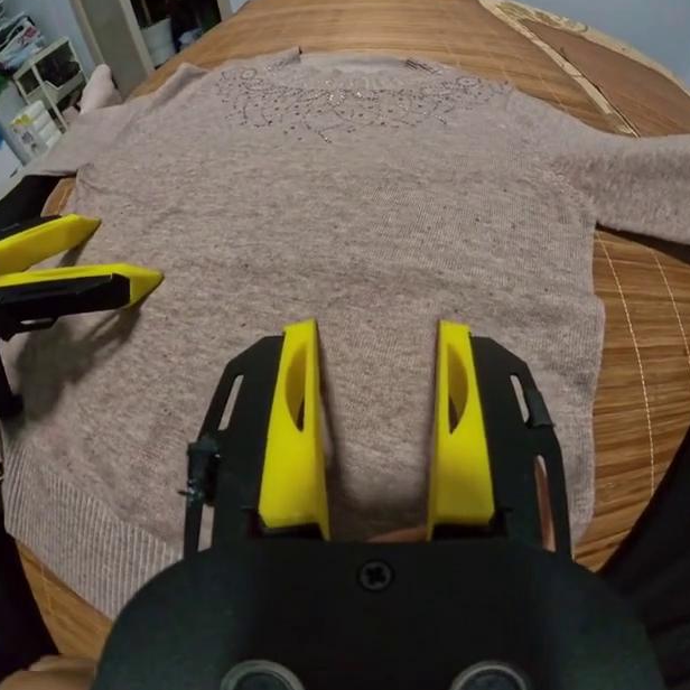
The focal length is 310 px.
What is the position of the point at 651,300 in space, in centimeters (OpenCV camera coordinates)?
(21.6, -3.1, 15.4)

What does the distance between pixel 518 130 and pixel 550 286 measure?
17.7 centimetres

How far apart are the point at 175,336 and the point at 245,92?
300mm

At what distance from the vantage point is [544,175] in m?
0.197

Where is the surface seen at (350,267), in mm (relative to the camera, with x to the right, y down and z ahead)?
(3, -46, 181)

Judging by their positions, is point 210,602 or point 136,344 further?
point 136,344

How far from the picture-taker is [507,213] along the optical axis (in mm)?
186

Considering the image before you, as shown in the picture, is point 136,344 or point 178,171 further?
point 178,171

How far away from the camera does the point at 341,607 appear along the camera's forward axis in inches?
1.66

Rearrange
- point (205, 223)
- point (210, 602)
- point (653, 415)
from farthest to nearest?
point (205, 223), point (653, 415), point (210, 602)

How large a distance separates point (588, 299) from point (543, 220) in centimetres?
6.6

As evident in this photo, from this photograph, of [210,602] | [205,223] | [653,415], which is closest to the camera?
[210,602]

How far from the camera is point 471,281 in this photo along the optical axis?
0.170 m

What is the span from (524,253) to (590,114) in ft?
0.966

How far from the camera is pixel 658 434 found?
0.416 ft

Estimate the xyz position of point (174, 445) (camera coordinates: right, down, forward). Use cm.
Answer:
(-9.5, 5.4, 15.6)

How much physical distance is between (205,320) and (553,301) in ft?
0.683

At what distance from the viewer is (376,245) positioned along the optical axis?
0.185 metres

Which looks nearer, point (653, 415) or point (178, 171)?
point (653, 415)

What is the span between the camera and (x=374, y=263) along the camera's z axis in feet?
0.591

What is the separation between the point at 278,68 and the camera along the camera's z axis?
30.0 centimetres

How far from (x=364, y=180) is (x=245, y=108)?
0.614ft

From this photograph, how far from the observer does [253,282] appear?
0.184m
